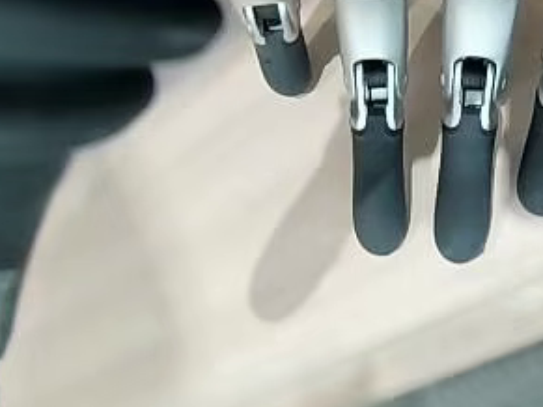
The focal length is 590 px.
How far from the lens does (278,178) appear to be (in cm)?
20.9

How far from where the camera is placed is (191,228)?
231mm

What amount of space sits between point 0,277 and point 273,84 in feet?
0.350

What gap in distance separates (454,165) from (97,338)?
171 millimetres

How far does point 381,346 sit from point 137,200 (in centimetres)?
12.1

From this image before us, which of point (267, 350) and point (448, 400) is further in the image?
point (448, 400)

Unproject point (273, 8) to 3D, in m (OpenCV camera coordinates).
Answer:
(0.001, -0.053, 0.166)

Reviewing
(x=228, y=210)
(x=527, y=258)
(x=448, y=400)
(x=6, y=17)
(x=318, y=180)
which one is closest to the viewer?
(x=6, y=17)

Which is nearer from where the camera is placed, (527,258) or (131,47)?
(131,47)

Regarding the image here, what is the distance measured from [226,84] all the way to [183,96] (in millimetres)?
21

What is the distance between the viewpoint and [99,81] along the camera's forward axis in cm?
9.3

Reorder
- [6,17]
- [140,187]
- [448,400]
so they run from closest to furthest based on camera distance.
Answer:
[6,17]
[140,187]
[448,400]

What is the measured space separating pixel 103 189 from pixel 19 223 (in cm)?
15.1

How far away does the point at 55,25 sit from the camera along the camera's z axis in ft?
0.265

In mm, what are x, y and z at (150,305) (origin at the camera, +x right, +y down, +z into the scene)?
(-47, 40, 239)

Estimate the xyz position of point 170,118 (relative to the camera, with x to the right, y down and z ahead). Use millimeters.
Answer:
(-39, -33, 243)

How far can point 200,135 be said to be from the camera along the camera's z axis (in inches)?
9.16

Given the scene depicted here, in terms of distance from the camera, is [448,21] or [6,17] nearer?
[6,17]

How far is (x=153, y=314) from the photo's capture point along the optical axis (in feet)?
0.778

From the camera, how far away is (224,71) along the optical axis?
0.749ft

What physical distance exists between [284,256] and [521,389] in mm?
475

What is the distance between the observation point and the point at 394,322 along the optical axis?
17.7 centimetres

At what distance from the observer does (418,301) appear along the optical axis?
0.173m
